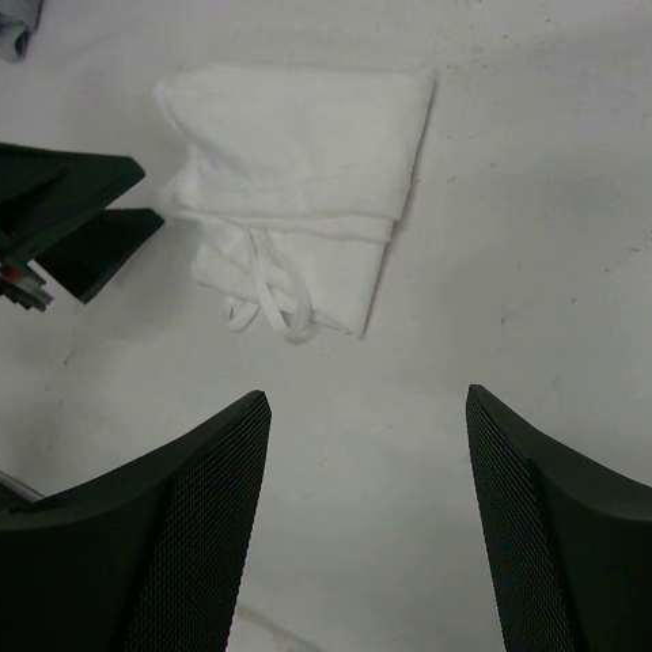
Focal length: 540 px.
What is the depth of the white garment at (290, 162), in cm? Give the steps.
Physical size: about 13.9 cm
Endpoints: (282, 331), (295, 67)
Size in the image = sqrt((295 - 282)^2 + (331 - 67)^2) = 264 px
Depth = focal length * physical size / size in the image = 540 * 13.9 / 264 = 28.4 cm
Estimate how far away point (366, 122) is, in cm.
25.8
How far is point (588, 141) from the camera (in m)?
0.210
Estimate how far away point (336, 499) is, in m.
0.271
